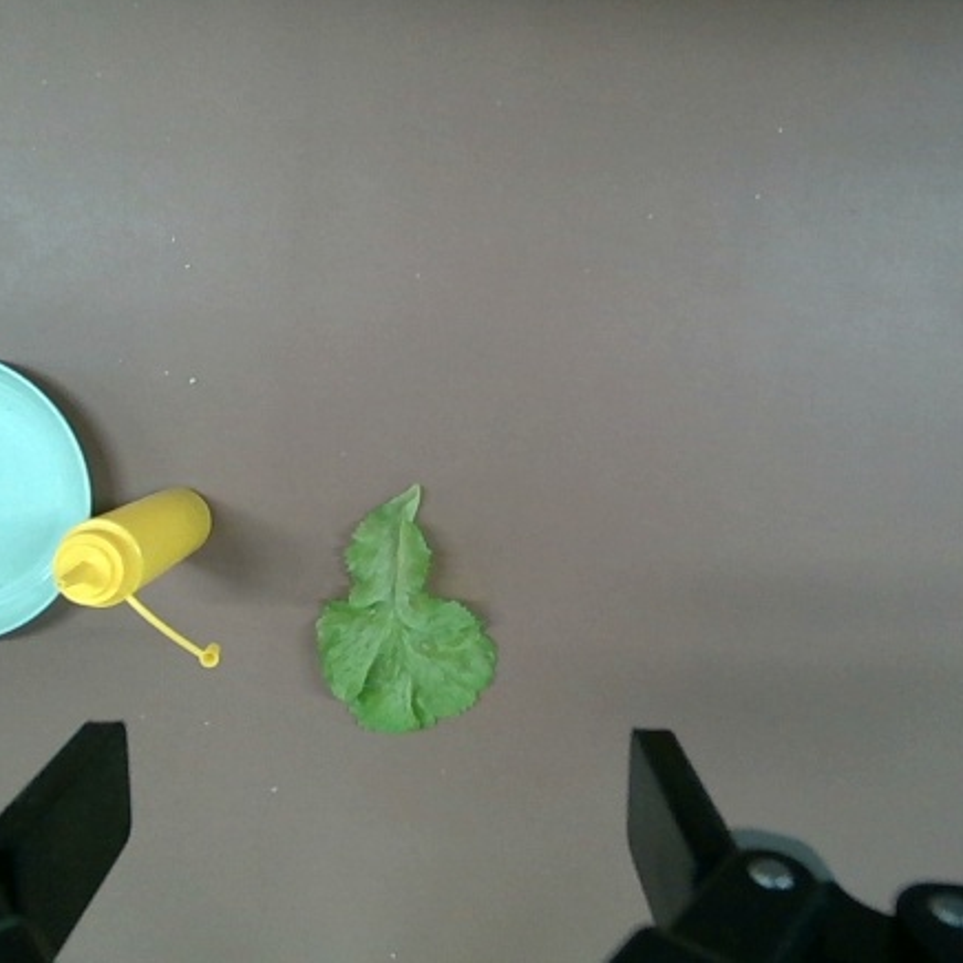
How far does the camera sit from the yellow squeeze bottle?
0.44 m
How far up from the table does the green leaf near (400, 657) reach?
0.02 m
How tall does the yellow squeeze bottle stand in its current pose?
0.16 m
